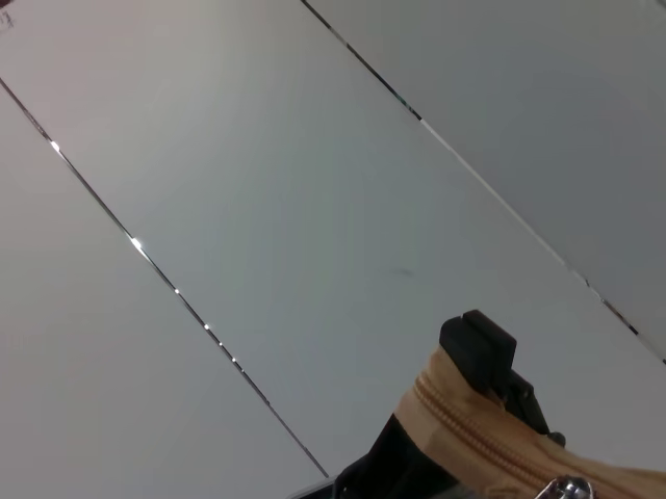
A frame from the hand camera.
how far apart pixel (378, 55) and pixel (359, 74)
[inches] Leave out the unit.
1.4
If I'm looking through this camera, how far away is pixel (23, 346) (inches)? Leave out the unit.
30.9
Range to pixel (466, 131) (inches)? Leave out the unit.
33.4
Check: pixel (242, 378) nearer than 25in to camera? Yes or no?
no
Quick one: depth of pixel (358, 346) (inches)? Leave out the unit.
31.3
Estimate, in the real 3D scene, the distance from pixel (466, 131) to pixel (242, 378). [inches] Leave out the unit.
17.2
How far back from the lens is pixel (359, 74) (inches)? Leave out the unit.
35.1
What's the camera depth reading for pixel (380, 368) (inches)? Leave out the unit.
31.0
